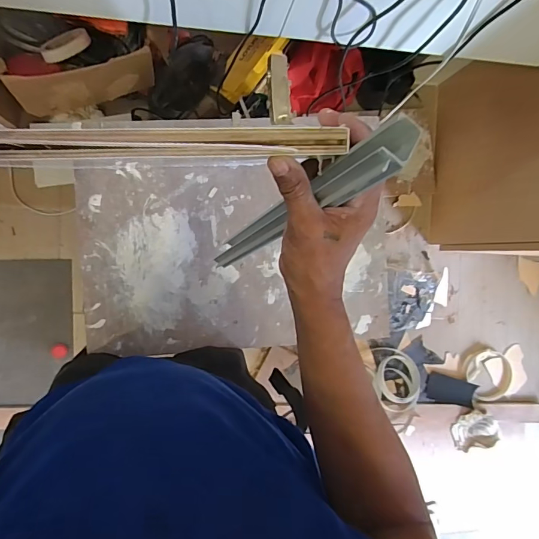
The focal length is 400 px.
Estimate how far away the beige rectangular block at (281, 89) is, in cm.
36.7
